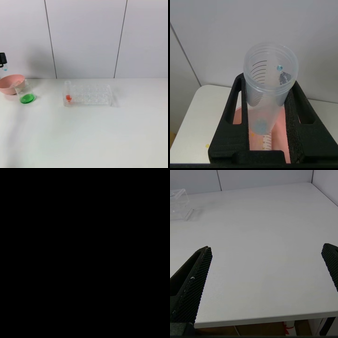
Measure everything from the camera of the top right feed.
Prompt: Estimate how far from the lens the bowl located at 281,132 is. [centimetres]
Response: about 28.1 cm

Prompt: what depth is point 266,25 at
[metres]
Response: about 0.210 m

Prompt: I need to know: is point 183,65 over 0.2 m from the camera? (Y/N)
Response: Y

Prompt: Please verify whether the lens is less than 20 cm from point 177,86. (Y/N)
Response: N

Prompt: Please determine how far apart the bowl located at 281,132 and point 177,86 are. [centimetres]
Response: about 29.8 cm

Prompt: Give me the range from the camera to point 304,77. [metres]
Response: about 0.299 m

